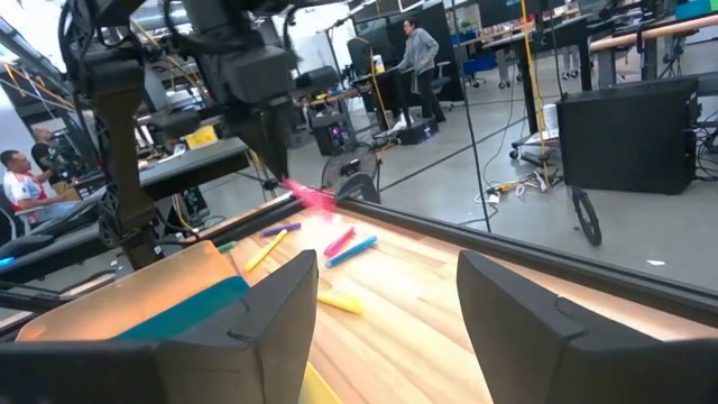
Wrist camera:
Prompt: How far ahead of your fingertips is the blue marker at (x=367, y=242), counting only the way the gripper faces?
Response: Still 39.8 centimetres.

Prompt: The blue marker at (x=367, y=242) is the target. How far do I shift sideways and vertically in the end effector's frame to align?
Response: Move the gripper 0.6 centimetres to the right and 19.2 centimetres down.

